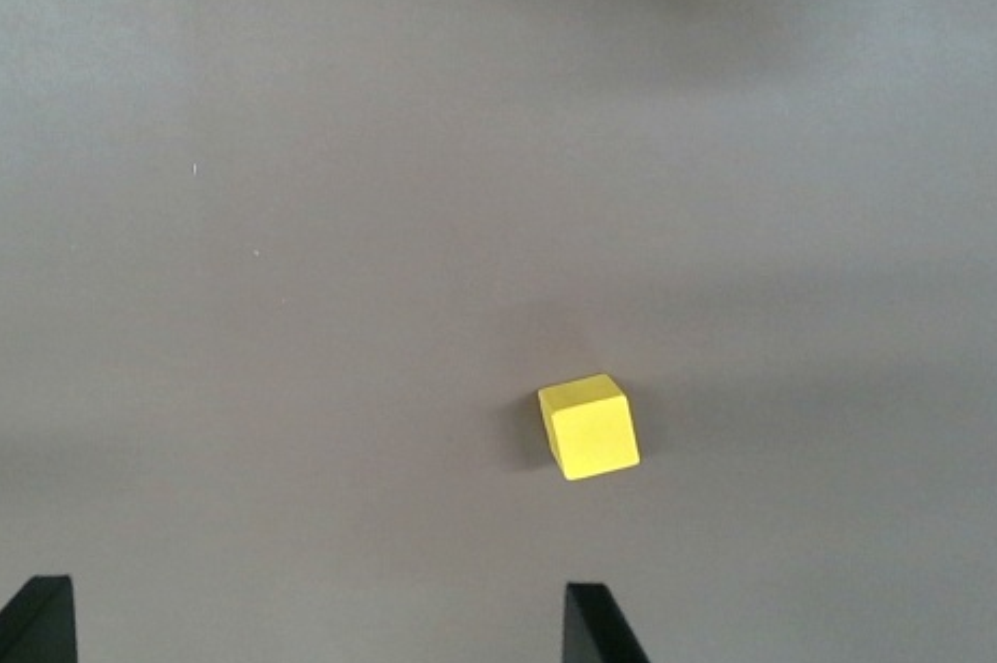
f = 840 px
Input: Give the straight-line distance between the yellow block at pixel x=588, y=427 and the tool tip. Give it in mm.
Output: around 396 mm
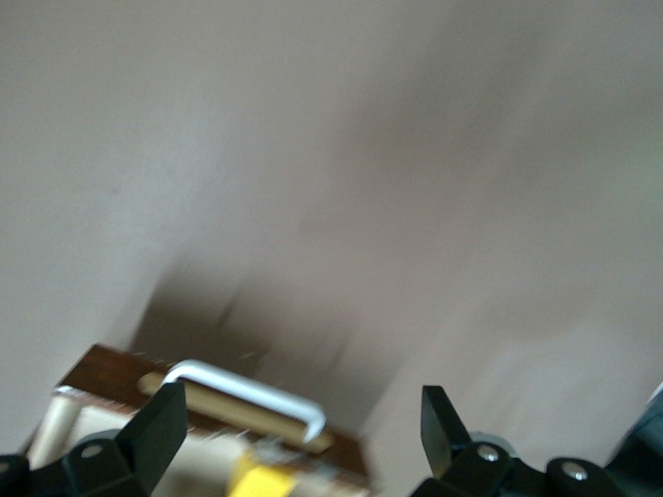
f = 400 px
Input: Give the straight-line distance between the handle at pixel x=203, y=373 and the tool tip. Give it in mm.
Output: around 269 mm
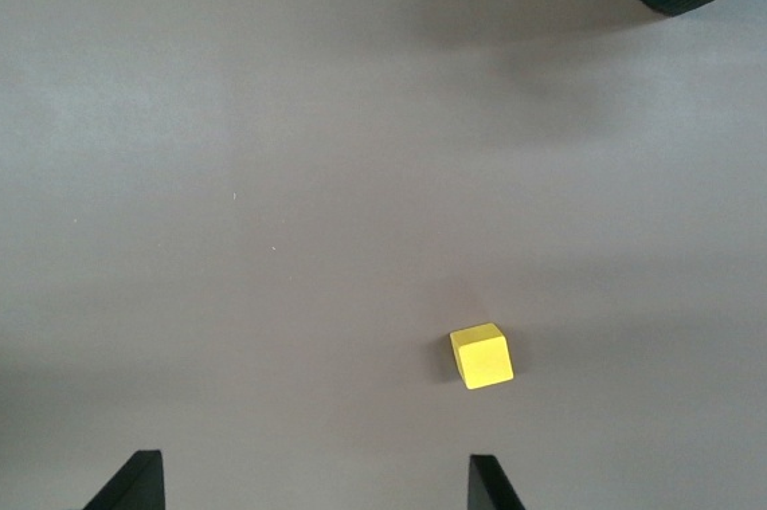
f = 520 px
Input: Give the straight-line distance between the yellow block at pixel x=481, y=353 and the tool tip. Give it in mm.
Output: around 395 mm
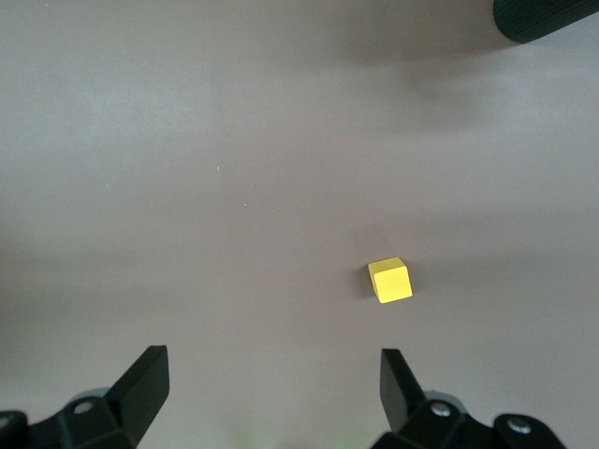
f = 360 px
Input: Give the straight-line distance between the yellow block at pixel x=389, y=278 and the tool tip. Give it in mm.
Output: around 395 mm
